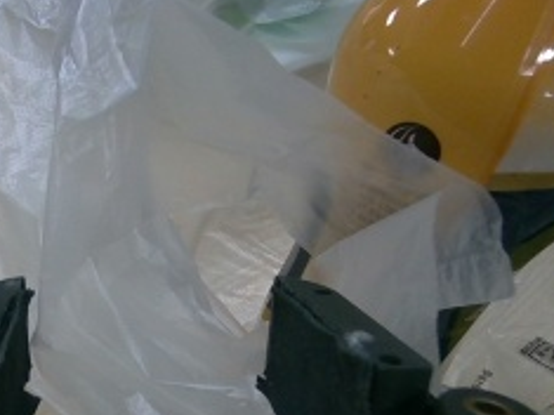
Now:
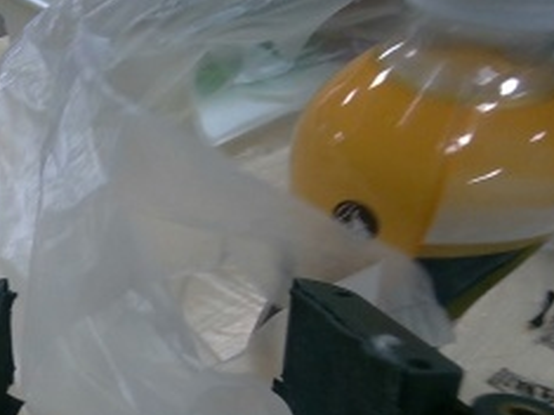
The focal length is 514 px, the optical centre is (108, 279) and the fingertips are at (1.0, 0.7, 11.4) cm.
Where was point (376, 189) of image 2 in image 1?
[439, 109]
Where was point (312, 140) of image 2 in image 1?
[357, 59]
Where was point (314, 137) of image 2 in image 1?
[359, 56]
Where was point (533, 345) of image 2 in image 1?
out of view
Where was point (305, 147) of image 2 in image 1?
[349, 66]
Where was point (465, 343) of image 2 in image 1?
[501, 308]
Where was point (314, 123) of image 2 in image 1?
[359, 43]
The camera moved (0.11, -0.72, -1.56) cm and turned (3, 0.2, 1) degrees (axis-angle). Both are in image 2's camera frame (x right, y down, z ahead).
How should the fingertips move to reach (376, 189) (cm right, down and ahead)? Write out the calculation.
Same point in image 1: (439, 109)
Lens distortion: small
Corrected for the turn = (439, 109) rotated by (-3, -0.2, -1) degrees = (428, 133)
Shift in y = 133 − 189 = -56 px
Pixels from centre = 133 − 279 = -146 px
Depth = (focal length × move down − pixels from centre × move ahead) ÷ shift = (514 × (-0.72) − (-146) × (-1.56)) ÷ (-56) = (-370.08 − 227.76) ÷ (-56) = -597.84 ÷ (-56) = 10.7 cm
Right of the camera = (x − centre x) × depth ÷ focal length = (376 − 108) × 10.7 ÷ 514 = 5.6 cm
Down from the camera = (y − centre y) × depth ÷ focal length = (189 − 279) × 10.7 ÷ 514 = -1.9 cm
From the fingertips = (right, down, depth) − fingertips = (5.6, -1.9, 10.7) − (1.0, 0.7, 11.4) = (4.6, -2.6, -0.7) cm
Between the fingers? no
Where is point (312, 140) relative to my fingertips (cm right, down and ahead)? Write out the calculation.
Same point in image 1: (357, 59)
Lens distortion: small
Corrected for the turn = (357, 59) rotated by (-3, -0.2, -1) degrees = (346, 86)
Shift in y = 86 − 140 = -54 px
Pixels from centre = 86 − 279 = -193 px
Depth = (focal length × move down − pixels from centre × move ahead) ÷ shift = (514 × (-0.72) − (-193) × (-1.56)) ÷ (-54) = (-370.08 − 301.08) ÷ (-54) = -671.16 ÷ (-54) = 12.4 cm
Right of the camera = (x − centre x) × depth ÷ focal length = (312 − 108) × 12.4 ÷ 514 = 4.9 cm
Down from the camera = (y − centre y) × depth ÷ focal length = (140 − 279) × 12.4 ÷ 514 = -3.4 cm
From the fingertips = (right, down, depth) − fingertips = (4.9, -3.4, 12.4) − (1.0, 0.7, 11.4) = (3.9, -4.1, 1.0) cm
Between the fingers? no
